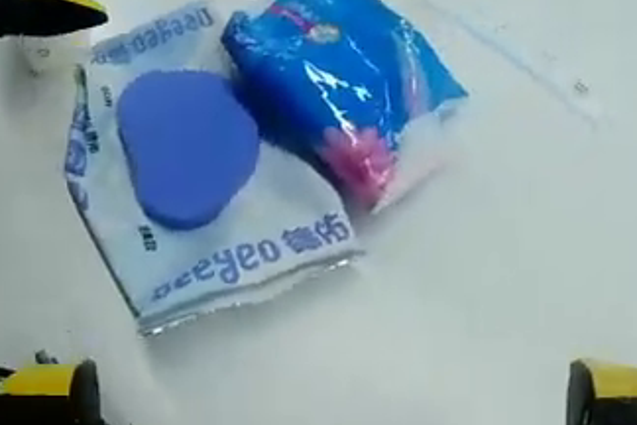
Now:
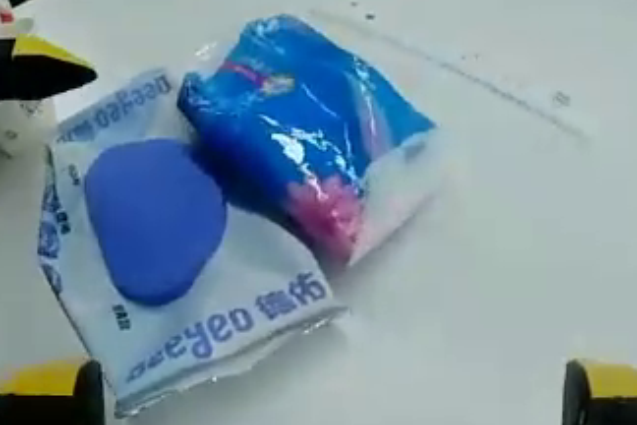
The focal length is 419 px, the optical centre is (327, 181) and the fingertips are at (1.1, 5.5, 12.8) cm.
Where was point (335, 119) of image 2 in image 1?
[377, 74]
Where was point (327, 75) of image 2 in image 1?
[373, 32]
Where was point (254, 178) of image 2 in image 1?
[292, 118]
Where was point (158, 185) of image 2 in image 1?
[193, 115]
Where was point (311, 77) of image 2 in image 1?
[357, 31]
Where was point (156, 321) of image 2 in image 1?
[183, 245]
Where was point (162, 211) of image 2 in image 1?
[195, 140]
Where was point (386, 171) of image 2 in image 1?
[421, 130]
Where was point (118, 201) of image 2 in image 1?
[152, 127]
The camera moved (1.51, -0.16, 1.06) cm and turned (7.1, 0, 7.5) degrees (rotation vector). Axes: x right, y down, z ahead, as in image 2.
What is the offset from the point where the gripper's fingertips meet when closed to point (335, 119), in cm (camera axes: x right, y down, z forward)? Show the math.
In image 1: (377, 74)
Lens distortion: small
Without the rotation = (377, 74) rotated by (-7.1, 0, -7.5) degrees = (365, 122)
Disparity in x = 365 - 335 = 30 px
Pixels from centre = 365 - 327 = 38 px
Depth = (focal length * move right - pixels from centre * move ahead) / disparity = (419 * 1.51 - 38 * 1.06) / 30 = (632.69 - 40.28) / 30 = 592.41 / 30 = 19.7 cm
Right of the camera = (x - centre x) * depth / focal length = (335 - 327) * 19.7 / 419 = 0.4 cm
Down from the camera = (y - centre y) * depth / focal length = (119 - 181) * 19.7 / 419 = -2.9 cm
Offset = (right, down, depth) - fingertips = (0.4, -2.9, 19.7) - (1.1, 5.5, 12.8) = (-0.7, -8.4, 6.9) cm
If I closed now, would that point be between the fingertips? no
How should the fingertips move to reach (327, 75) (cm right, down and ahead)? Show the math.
In image 1: (373, 32)
Lens distortion: small
Without the rotation = (373, 32) rotated by (-7.1, 0, -7.5) degrees = (356, 84)
Disparity in x = 356 - 327 = 29 px
Pixels from centre = 356 - 327 = 29 px
Depth = (focal length * move right - pixels from centre * move ahead) / disparity = (419 * 1.51 - 29 * 1.06) / 29 = (632.69 - 30.74) / 29 = 601.95 / 29 = 20.8 cm
Right of the camera = (x - centre x) * depth / focal length = (327 - 327) * 20.8 / 419 = 0.0 cm
Down from the camera = (y - centre y) * depth / focal length = (75 - 181) * 20.8 / 419 = -5.3 cm
Offset = (right, down, depth) - fingertips = (0.0, -5.3, 20.8) - (1.1, 5.5, 12.8) = (-1.1, -10.8, 8.0) cm
If I closed now, would that point be between the fingertips? no
